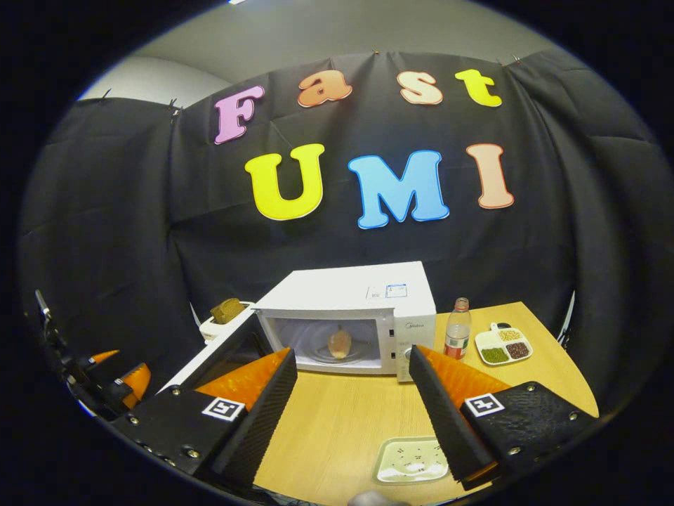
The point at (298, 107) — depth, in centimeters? 72.7 centimeters.
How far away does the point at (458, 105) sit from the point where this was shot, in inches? 24.4 inches.
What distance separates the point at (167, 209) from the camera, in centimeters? 81.7 centimeters.
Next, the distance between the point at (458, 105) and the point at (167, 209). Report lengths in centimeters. 137.2 centimeters.
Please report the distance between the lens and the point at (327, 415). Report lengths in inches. 14.4 inches.
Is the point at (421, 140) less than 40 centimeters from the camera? No.
